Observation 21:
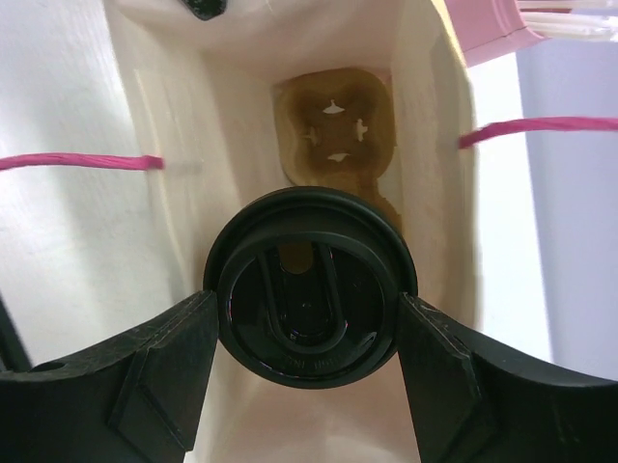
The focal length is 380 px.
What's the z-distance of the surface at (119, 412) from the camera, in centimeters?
About 6.4 cm
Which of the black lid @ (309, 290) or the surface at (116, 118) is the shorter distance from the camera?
The black lid @ (309, 290)
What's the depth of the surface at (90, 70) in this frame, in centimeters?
About 30.9 cm
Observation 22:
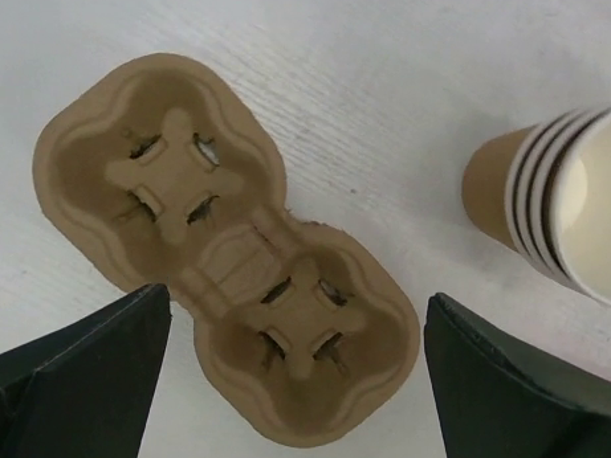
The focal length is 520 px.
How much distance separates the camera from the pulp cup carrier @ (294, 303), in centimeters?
About 30.6 cm
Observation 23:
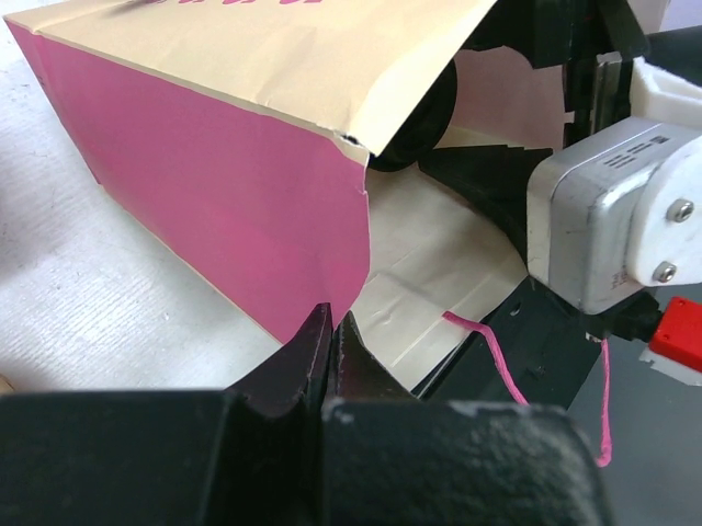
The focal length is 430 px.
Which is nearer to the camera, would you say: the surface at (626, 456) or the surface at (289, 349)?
The surface at (289, 349)
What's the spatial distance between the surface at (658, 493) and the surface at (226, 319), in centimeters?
About 52.6 cm
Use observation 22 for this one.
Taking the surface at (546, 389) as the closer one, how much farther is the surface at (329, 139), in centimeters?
About 24.2 cm
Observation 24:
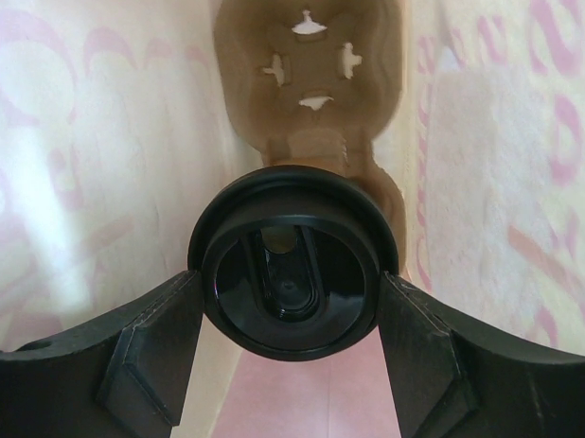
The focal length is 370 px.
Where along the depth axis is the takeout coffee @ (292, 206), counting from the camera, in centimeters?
About 13.2 cm
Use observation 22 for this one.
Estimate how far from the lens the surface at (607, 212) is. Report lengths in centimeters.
About 28.1 cm
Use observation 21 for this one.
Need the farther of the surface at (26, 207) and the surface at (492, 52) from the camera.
The surface at (492, 52)
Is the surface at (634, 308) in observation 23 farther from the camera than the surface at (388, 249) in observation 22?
No
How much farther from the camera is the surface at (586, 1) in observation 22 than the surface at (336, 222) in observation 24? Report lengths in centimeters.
19.9 cm
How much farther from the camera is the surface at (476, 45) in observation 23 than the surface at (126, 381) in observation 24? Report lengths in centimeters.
10.1 cm
